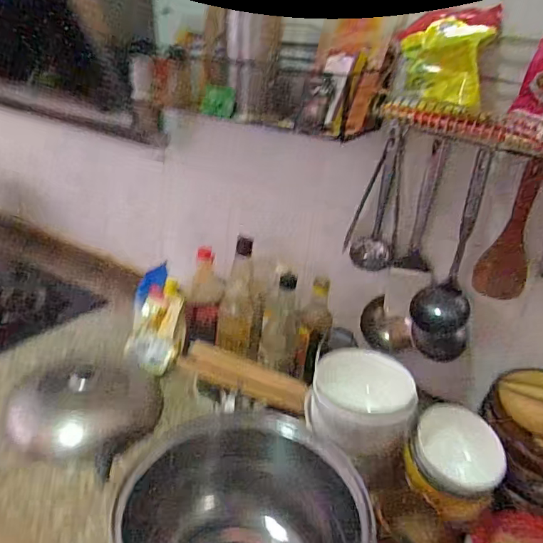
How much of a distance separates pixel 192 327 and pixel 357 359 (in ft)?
1.400

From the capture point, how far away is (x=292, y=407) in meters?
0.827

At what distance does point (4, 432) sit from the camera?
79.6cm

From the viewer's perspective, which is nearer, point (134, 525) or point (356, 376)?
point (134, 525)

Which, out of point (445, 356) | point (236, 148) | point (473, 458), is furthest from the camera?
point (236, 148)

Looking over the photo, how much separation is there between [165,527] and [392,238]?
1.974ft

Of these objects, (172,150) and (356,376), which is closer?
(356,376)

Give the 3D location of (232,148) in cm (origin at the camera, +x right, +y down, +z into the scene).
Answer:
(-9.1, -28.8, 111.3)

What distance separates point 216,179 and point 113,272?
0.436 meters

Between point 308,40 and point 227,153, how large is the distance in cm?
34.2

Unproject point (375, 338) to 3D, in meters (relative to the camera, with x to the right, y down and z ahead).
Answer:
(0.204, 0.130, 0.928)

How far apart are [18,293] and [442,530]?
3.403 feet

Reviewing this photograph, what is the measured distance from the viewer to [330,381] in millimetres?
818

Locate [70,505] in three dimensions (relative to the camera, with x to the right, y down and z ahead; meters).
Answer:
(-0.292, 0.339, 0.689)

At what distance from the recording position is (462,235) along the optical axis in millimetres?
836

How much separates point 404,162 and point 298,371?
441 millimetres

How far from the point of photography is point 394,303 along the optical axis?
943 millimetres

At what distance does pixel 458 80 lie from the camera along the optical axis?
2.287 feet

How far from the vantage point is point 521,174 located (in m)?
0.728

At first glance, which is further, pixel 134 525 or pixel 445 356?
pixel 445 356

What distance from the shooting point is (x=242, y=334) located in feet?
3.249

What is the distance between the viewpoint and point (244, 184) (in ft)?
3.751

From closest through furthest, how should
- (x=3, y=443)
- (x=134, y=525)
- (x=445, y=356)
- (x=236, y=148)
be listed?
(x=134, y=525)
(x=3, y=443)
(x=445, y=356)
(x=236, y=148)
